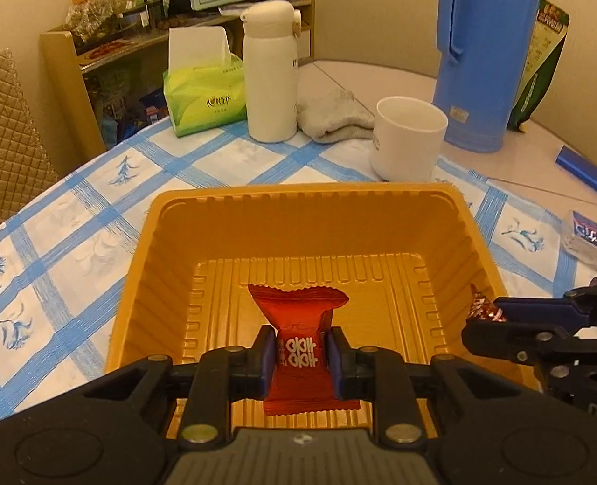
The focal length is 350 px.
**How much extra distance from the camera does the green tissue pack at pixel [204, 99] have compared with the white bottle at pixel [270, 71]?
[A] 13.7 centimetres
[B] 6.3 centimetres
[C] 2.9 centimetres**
B

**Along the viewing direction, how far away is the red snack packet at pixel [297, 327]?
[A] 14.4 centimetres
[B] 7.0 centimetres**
A

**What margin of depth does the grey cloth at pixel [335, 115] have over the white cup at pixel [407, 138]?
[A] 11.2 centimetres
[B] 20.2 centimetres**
A

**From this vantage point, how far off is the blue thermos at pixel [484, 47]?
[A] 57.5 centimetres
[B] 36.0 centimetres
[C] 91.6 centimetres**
B

